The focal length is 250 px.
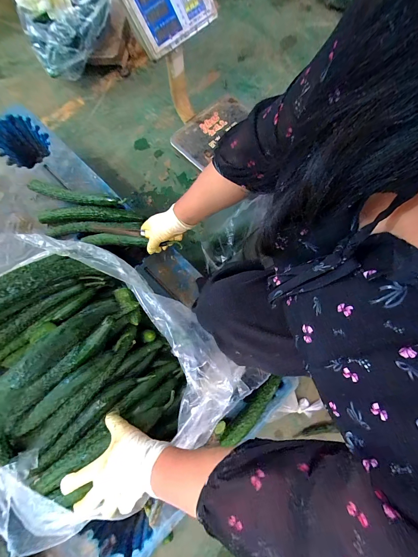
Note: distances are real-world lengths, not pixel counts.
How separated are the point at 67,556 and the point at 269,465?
1.921 ft

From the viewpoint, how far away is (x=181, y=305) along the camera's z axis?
0.504 meters

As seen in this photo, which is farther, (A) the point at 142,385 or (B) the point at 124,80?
(B) the point at 124,80

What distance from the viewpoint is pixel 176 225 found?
0.512m

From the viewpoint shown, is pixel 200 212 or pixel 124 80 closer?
pixel 200 212

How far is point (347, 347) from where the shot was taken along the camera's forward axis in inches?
7.97

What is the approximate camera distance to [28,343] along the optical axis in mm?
511

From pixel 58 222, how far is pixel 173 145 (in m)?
0.458

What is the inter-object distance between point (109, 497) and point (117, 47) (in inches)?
54.59

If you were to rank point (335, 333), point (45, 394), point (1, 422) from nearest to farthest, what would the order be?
point (335, 333)
point (1, 422)
point (45, 394)

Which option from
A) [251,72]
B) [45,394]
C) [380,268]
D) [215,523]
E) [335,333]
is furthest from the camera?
[251,72]

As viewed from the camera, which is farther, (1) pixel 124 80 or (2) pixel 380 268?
(1) pixel 124 80

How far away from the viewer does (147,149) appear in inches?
38.10

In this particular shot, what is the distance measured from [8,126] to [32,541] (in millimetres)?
1060

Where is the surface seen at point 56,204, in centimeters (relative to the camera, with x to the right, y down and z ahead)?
(-42.9, -20.7, 70.0)

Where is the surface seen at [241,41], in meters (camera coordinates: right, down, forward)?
(0.131, -0.967, 1.018)

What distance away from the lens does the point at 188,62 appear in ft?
2.766

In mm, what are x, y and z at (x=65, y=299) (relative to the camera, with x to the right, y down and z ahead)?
(-288, 43, 502)

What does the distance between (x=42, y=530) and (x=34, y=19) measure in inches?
55.23

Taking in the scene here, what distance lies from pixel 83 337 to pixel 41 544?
32.6 cm

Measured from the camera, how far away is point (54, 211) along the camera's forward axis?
68.2cm

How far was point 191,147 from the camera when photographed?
86.0 cm

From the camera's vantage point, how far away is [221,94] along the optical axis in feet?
3.548
